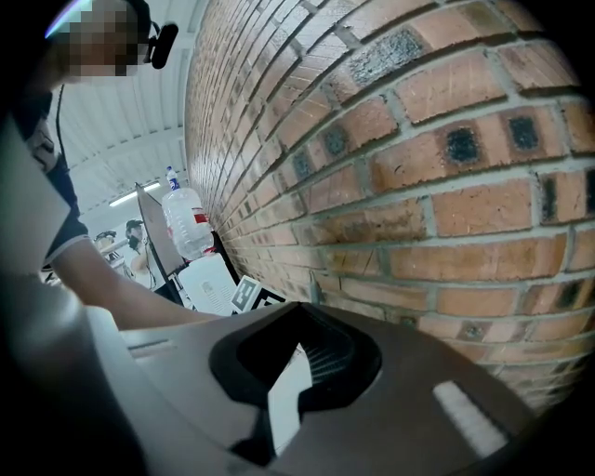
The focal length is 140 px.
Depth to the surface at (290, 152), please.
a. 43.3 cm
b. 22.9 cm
b
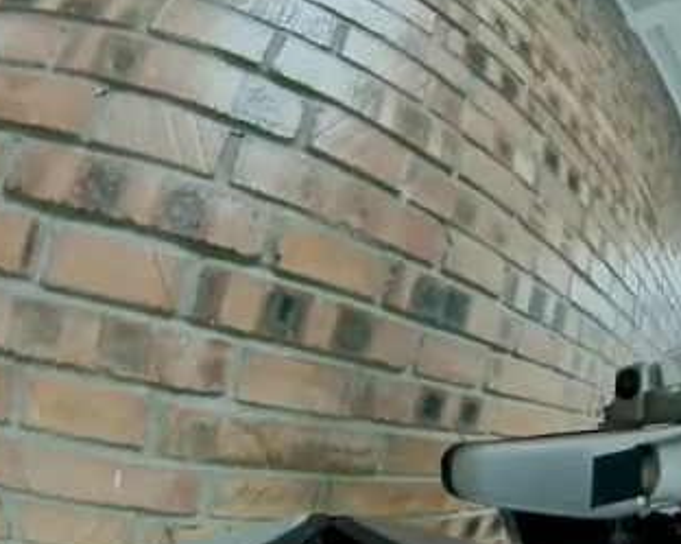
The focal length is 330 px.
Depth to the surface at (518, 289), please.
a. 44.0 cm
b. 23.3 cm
a
